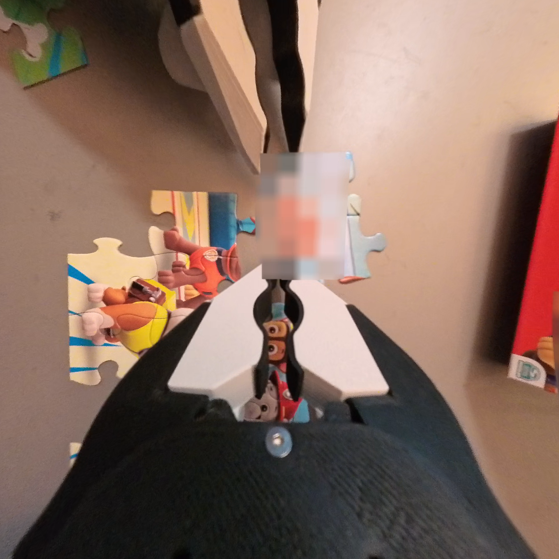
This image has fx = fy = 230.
The tan table at 423,121 lies at roughly 16.2 cm from the camera.
distance from the red puzzle box at 538,242 to the partly joined cartoon jigsaw at 121,287 is roughly 27.0 cm
From the lens, the red puzzle box at 538,242 is about 14.2 cm away.
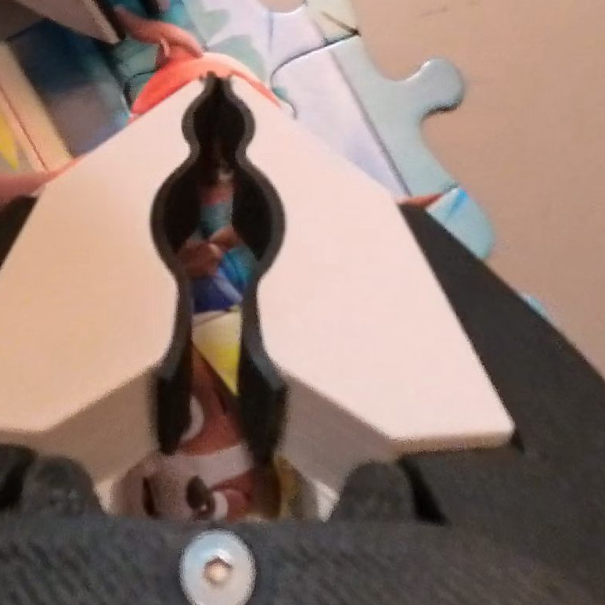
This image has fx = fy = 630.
The spot at pixel 359,261 lies at roughly 8.7 cm from the camera.
distance from the spot at pixel 507,335 to the spot at pixel 329,246 is roughly 2.4 cm
From the lens, the spot at pixel 343,263 is about 8.6 cm away.
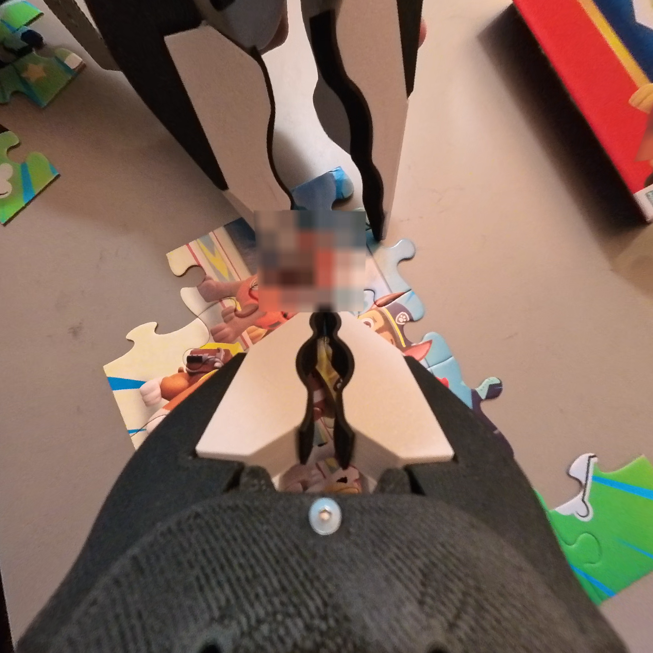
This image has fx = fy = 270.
The red box at 593,88 lies at roughly 14.5 cm from the camera.
distance from the spot at pixel 164,62 to the spot at pixel 625,619 is roughly 28.9 cm
From the lens, the spot at pixel 164,62 is about 7.7 cm away.
